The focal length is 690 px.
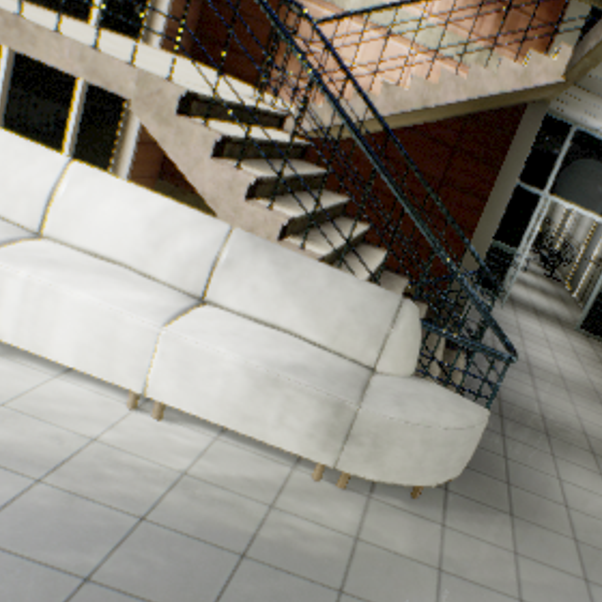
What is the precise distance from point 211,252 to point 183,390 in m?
0.98

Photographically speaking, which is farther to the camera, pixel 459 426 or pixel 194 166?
pixel 194 166

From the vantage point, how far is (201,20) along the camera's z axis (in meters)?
10.9

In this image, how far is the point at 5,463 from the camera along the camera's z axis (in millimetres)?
3533

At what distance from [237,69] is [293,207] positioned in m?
5.97

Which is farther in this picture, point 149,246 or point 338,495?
point 149,246

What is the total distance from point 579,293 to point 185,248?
13900 millimetres

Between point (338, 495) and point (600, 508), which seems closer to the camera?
point (338, 495)

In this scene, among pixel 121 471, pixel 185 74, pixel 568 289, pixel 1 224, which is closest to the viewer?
pixel 121 471

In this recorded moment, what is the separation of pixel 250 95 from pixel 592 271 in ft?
35.4

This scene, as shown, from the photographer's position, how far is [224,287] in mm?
4680

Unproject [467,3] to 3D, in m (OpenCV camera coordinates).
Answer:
(2.39, -4.08, 9.98)

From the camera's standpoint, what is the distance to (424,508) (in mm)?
4237

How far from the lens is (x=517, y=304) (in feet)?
41.7

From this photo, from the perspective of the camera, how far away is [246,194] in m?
5.04

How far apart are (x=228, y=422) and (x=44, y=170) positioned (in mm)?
2006

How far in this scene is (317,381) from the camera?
407 centimetres

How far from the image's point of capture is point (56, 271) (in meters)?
4.38

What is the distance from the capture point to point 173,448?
4087mm

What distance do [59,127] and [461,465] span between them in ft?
21.7

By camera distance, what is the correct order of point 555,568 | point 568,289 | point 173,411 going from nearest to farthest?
point 555,568 → point 173,411 → point 568,289

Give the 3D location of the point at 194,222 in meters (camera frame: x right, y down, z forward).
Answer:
(-0.63, -0.46, 4.78)

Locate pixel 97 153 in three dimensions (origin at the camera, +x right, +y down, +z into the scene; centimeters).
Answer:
(-246, -179, 1000)
